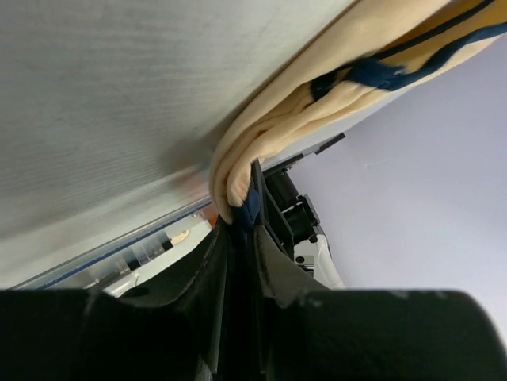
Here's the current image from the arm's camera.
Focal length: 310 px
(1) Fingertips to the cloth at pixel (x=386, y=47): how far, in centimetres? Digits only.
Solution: 9.5
